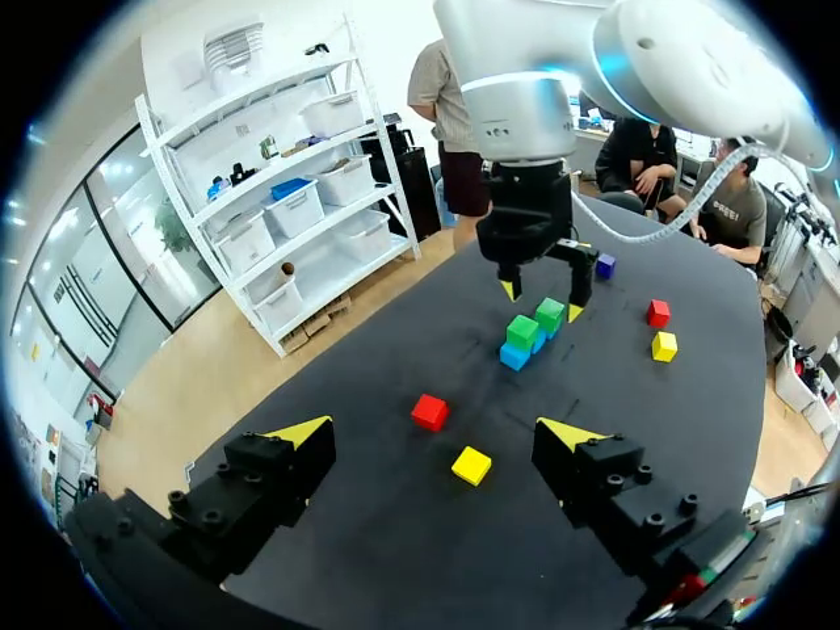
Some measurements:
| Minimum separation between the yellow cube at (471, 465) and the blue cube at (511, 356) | 4.8 in |
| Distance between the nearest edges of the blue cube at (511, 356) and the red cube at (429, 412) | 3.7 in |
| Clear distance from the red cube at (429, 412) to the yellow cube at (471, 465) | 1.9 in |
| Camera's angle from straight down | 47 degrees |
